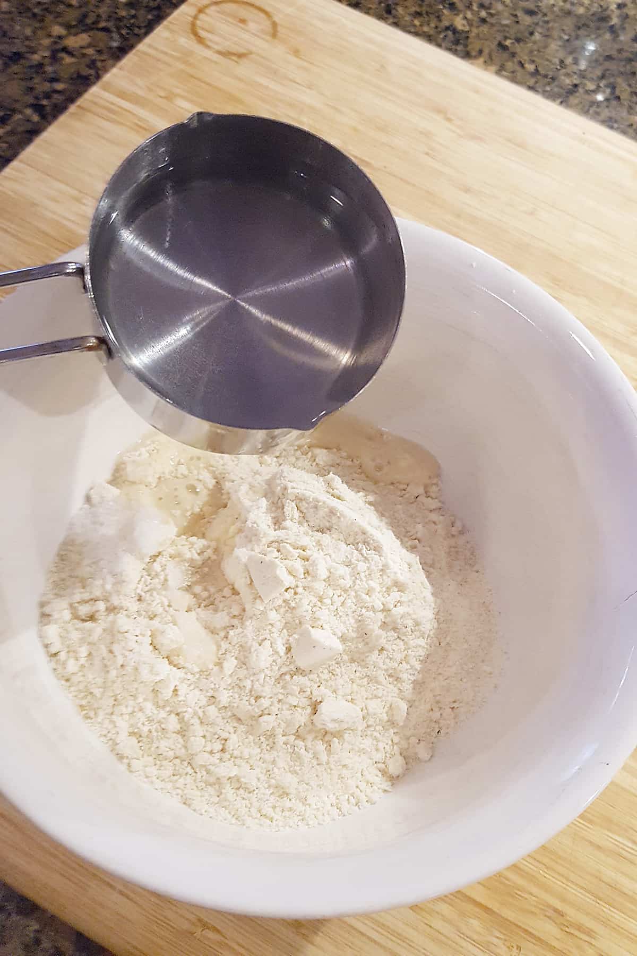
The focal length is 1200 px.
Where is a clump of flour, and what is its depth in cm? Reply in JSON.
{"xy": [270, 622], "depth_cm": 39.2}
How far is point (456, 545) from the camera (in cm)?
44.6
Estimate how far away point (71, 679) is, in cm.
38.2
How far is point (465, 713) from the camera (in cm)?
39.7
